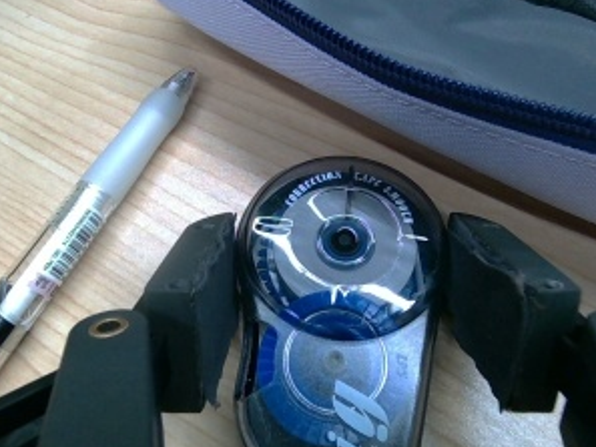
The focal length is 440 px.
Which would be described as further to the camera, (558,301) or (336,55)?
(336,55)

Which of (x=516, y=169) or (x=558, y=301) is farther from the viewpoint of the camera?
(x=516, y=169)

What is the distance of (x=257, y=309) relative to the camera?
83mm

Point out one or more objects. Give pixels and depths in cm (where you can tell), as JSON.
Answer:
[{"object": "open grey zip pouch", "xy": [502, 77], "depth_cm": 13.6}, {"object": "wooden table", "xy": [3, 115], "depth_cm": 14.4}, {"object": "clear-barrelled pen", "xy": [71, 243]}]

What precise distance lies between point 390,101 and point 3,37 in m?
0.150

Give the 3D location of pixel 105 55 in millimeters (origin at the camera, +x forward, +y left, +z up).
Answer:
(157, 69, 61)

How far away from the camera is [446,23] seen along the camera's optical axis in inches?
5.91

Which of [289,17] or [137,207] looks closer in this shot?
[289,17]

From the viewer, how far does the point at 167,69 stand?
0.153 meters

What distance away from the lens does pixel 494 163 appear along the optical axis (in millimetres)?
108

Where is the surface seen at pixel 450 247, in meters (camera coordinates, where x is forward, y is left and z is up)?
(0.088, -0.031, -0.005)

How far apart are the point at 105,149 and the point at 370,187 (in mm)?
78

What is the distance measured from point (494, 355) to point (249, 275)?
0.151ft

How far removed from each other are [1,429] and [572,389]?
83 millimetres

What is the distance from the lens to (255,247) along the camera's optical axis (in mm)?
87

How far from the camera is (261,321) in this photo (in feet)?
0.267

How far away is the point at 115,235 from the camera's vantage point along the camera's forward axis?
119 mm

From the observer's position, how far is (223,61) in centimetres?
15.4
